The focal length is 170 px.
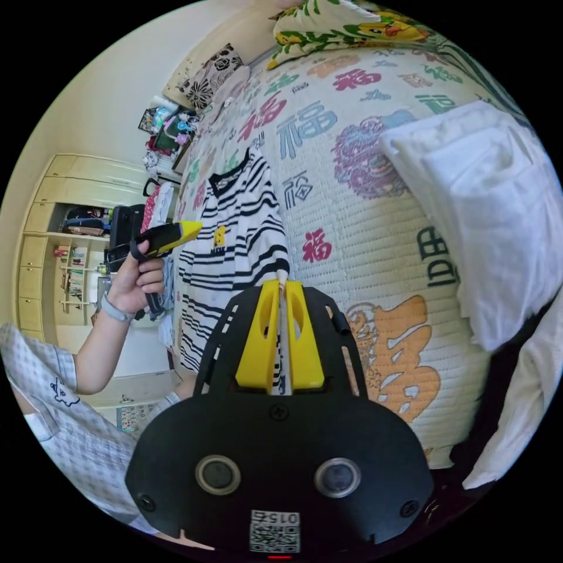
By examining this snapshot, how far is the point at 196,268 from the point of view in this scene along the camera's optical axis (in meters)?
0.489

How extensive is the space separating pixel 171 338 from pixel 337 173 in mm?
909

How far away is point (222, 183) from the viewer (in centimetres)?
40.6

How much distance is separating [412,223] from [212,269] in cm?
42.2

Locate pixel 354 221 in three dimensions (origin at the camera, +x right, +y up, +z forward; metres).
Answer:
(0.091, 0.079, 0.183)

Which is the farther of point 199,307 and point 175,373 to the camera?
point 175,373

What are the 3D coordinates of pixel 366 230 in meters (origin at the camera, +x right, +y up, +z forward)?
(0.102, 0.064, 0.173)

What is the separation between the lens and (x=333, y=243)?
20.1 centimetres

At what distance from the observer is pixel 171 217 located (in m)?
1.486

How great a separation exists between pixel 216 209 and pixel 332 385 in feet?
1.603

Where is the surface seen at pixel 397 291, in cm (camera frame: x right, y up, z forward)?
(12.4, -0.6, 15.0)

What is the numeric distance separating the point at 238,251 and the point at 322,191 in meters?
0.189

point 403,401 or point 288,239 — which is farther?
point 288,239

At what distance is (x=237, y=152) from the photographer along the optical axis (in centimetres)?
38.3

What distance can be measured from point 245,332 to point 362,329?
0.147m

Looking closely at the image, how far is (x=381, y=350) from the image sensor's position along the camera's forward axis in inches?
6.06

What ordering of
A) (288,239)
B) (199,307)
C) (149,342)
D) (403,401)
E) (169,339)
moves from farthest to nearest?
(149,342), (169,339), (199,307), (288,239), (403,401)

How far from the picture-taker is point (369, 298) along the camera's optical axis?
0.169 meters

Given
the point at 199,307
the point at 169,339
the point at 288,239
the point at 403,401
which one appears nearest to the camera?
the point at 403,401

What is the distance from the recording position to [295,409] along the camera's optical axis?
0.149ft

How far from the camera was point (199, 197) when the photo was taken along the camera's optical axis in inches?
21.84

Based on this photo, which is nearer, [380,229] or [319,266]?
[380,229]

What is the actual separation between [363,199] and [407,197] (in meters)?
0.054
